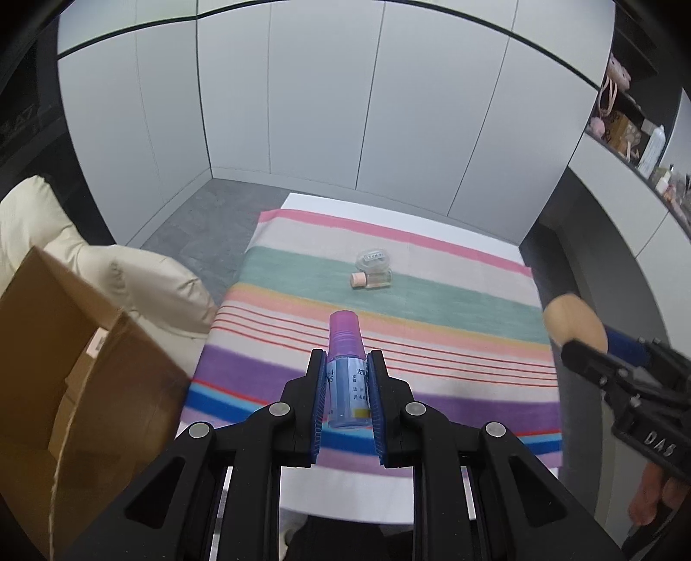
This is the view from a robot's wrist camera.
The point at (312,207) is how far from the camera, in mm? The camera is 509 mm from the point at (312,207).
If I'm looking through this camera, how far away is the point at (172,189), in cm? Depth: 109.0 cm.
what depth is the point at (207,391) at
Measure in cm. 27.8 cm, roughly.
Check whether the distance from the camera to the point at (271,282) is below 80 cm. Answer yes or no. yes
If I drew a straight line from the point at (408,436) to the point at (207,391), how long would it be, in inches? Estimated: 11.5 in.
